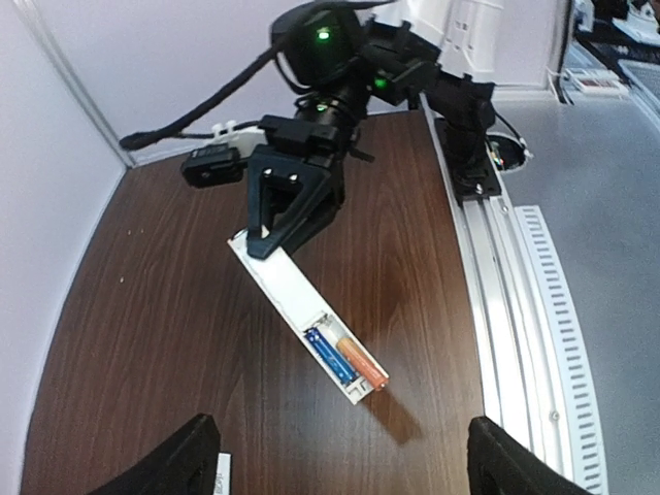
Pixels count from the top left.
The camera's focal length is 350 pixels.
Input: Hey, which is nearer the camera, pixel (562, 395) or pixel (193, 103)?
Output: Pixel (562, 395), it seems.
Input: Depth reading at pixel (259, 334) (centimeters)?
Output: Looks like 41.3 cm.
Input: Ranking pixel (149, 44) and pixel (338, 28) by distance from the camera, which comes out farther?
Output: Pixel (149, 44) is more distant.
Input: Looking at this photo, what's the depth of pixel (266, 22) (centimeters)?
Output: I'd estimate 52.9 cm.
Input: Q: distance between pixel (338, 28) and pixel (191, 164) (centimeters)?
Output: Best guess: 16.9 cm.
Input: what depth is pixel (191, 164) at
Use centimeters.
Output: Estimated at 27.7 cm.
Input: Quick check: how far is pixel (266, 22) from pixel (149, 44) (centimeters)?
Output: Straight line: 25.4 cm.
